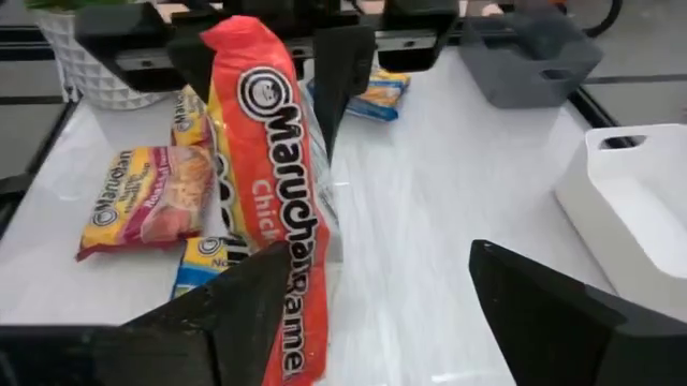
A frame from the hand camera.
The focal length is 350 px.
Give me the depth of the spot at pixel 149,216.
32 centimeters

Give me the depth of the spot at pixel 94,173.
39 centimeters

Give me the depth of the spot at pixel 355,273.
34 centimeters

Give me the depth of the spot at pixel 538,366.
7 centimeters

Give me the depth of the spot at pixel 29,42.
53 centimeters

Give me the depth of the spot at pixel 385,240.
36 centimeters

